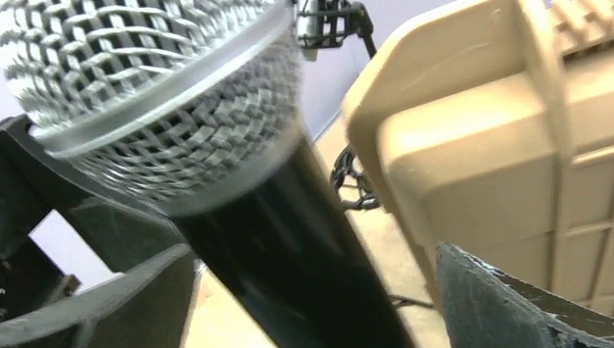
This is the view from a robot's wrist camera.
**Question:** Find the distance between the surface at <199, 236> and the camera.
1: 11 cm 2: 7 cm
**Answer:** 1

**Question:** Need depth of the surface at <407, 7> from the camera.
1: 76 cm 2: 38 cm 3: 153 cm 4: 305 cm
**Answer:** 1

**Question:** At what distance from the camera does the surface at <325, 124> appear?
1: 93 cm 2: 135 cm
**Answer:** 1

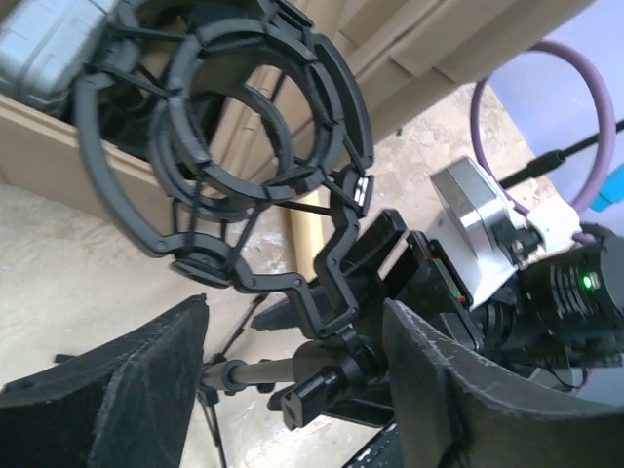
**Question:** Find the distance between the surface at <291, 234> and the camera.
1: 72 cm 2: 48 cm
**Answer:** 2

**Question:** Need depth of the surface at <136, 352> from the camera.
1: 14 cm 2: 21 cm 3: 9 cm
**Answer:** 3

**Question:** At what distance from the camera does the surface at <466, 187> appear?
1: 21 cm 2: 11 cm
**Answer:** 1

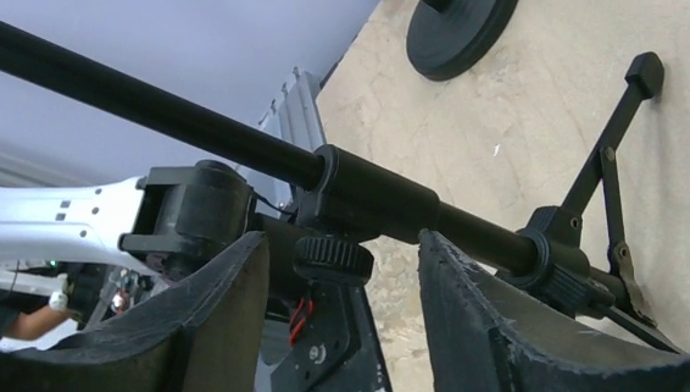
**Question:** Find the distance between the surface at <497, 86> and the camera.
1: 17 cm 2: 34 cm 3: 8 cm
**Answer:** 2

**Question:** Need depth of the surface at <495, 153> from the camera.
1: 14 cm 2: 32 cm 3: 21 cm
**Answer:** 2

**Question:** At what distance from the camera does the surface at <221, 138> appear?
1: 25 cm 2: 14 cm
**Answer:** 2

